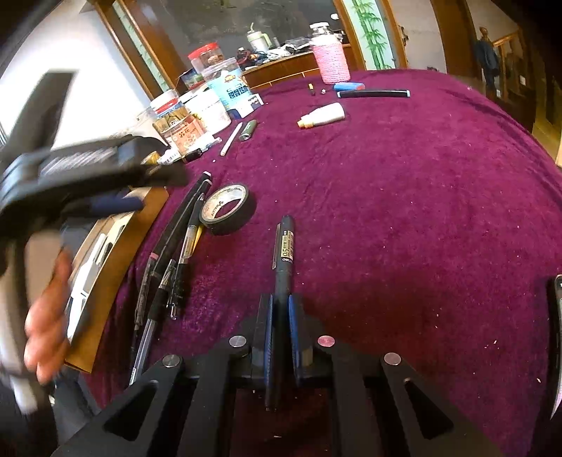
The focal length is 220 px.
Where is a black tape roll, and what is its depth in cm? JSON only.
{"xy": [229, 223], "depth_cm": 19.3}
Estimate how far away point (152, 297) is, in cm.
18.6
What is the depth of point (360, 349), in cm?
10.2
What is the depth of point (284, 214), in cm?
19.0
